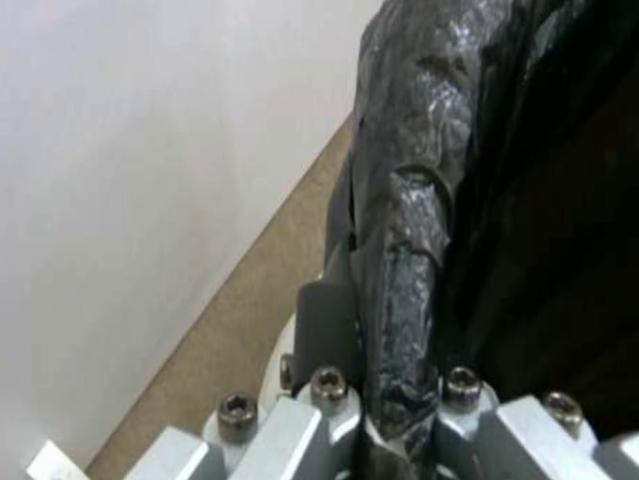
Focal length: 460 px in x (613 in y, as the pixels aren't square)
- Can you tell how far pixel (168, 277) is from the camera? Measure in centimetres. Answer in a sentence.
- The depth of pixel (168, 277) is 44.6 centimetres.
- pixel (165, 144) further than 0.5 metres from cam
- nope
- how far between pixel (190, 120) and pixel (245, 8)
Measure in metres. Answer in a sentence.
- As the crow flies, pixel (190, 120) to pixel (245, 8) is 0.081 metres.
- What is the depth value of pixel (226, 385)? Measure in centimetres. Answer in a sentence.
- The estimated depth of pixel (226, 385) from the camera is 50.9 centimetres.
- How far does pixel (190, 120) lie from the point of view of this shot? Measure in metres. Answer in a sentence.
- From the viewpoint of this photo, pixel (190, 120) is 0.381 metres away.
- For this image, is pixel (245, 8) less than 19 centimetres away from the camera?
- nope
